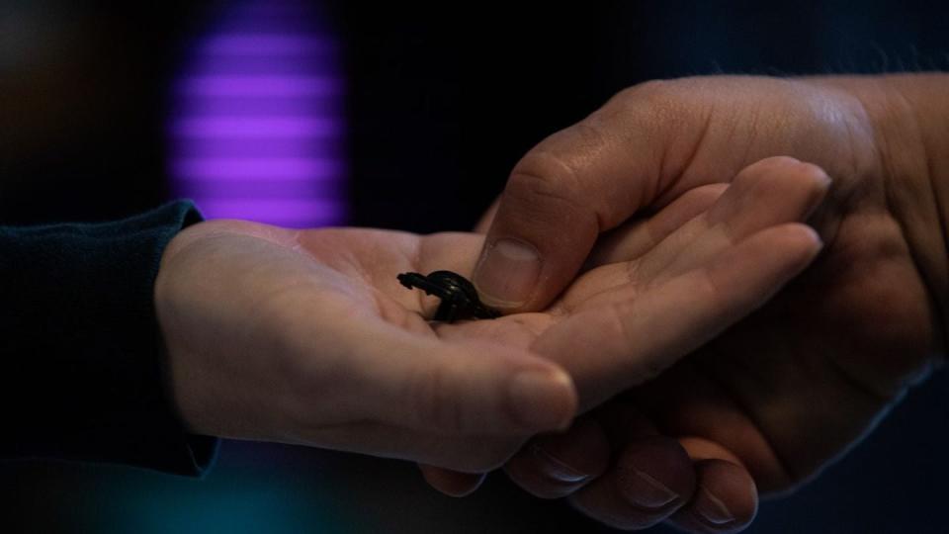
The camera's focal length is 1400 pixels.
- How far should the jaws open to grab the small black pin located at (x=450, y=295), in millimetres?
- approx. 12 mm
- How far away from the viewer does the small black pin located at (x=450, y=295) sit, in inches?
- approx. 13.5 in
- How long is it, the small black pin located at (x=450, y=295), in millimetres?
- approx. 26 mm
